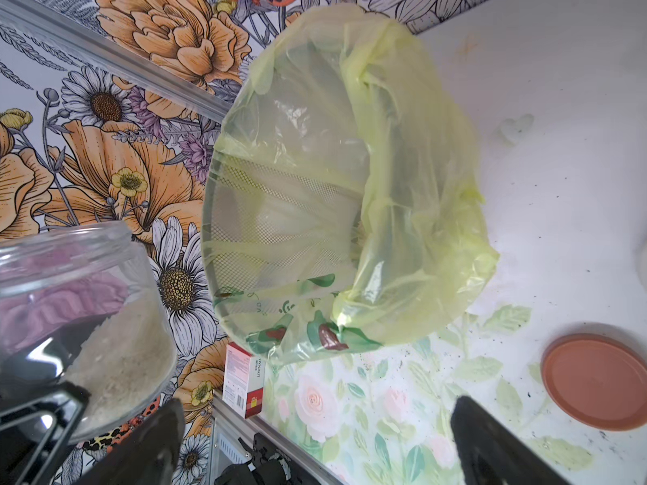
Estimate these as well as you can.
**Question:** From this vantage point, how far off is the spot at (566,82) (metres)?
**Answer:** Approximately 0.320 m.

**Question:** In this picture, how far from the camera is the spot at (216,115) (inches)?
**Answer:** Approximately 27.9 in.

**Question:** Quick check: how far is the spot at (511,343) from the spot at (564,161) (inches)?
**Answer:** Approximately 8.1 in.

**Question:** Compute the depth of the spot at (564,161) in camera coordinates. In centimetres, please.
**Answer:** Approximately 31.4 cm.

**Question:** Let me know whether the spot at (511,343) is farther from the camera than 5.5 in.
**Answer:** Yes.

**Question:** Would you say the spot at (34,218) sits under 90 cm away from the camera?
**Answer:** Yes.

